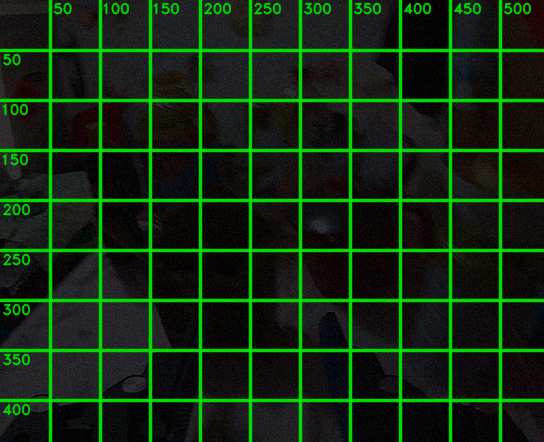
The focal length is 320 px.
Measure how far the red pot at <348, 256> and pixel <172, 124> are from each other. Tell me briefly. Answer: About 0.378 metres apart.
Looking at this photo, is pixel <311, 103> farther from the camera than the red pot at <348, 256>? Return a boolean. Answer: true
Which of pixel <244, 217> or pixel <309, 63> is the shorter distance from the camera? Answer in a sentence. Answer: Pixel <244, 217> is in front.
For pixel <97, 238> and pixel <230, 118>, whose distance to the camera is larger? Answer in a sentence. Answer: My answer is pixel <230, 118>.
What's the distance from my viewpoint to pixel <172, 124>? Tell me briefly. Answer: About 0.545 metres.
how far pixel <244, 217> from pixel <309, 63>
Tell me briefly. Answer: Roughly 2.214 metres in a straight line.
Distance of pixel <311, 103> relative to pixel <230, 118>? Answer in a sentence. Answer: It's about 2.198 metres.
